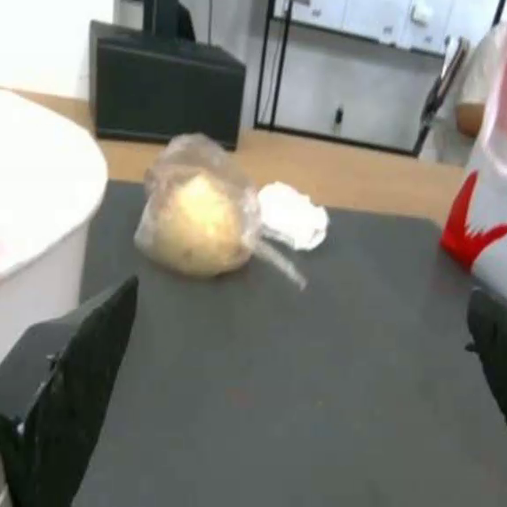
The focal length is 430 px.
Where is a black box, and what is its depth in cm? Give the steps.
Pixel: (160, 90)
Edges: (89, 79), (243, 92)
Apparent size = √((243 − 89)² + (92 − 79)²) = 155 px
True size ≈ 20.3 cm
Distance from the camera = focal length × true size ÷ apparent size = 430 × 20.3 ÷ 155 = 56.3 cm
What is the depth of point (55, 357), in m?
0.09
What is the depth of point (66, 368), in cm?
8.9
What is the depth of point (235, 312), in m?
0.34
